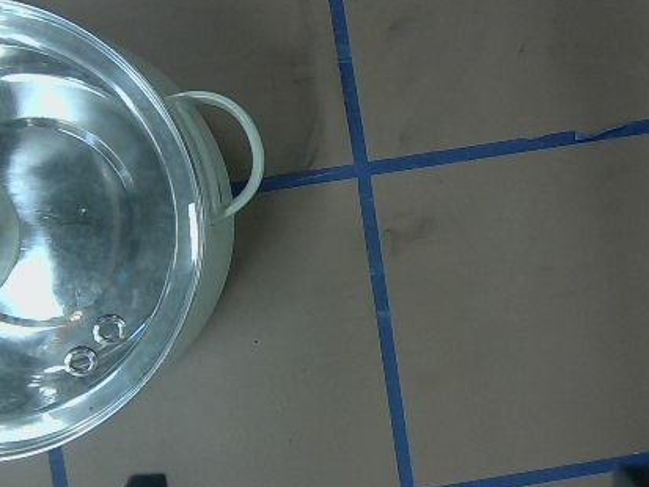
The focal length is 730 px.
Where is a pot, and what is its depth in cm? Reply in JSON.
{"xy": [32, 206], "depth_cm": 42.9}
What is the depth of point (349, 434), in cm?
51.7
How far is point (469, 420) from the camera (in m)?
0.519
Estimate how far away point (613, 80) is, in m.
0.512
